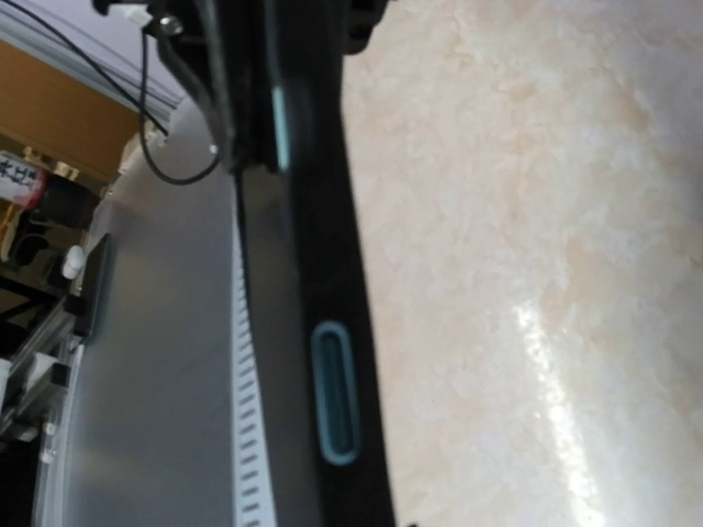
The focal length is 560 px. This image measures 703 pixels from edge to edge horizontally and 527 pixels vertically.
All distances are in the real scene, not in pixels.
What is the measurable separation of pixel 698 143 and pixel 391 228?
17.9 cm

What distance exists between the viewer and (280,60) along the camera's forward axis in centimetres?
9.0

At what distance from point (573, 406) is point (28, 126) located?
160.6cm

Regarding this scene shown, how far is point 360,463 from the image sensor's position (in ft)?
0.217

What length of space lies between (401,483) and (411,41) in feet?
1.016

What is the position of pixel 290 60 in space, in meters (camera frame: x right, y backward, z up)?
(-0.009, -0.091, 0.034)

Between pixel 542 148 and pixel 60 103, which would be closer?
pixel 542 148

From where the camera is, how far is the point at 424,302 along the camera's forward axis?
0.300 metres

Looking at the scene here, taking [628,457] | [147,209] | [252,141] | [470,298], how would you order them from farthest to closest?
[147,209] → [470,298] → [628,457] → [252,141]

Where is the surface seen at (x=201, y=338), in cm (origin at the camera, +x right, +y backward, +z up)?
(-12.1, -46.0, -6.3)

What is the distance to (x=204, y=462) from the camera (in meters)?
0.391

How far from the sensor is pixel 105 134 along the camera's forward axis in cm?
151.8

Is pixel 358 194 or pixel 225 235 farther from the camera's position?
pixel 225 235

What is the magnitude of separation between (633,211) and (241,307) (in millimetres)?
292

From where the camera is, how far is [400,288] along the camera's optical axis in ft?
1.041

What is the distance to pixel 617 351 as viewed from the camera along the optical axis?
0.698 ft

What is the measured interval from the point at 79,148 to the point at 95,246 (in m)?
0.872

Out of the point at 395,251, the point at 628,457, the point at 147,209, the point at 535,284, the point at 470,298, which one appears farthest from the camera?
the point at 147,209

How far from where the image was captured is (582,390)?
0.218 m

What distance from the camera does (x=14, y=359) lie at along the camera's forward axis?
87.2cm

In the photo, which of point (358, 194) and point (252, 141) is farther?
point (358, 194)

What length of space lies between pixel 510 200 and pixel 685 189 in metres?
0.090

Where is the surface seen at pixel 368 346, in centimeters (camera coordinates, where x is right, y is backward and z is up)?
(0.3, -7.2, -1.1)
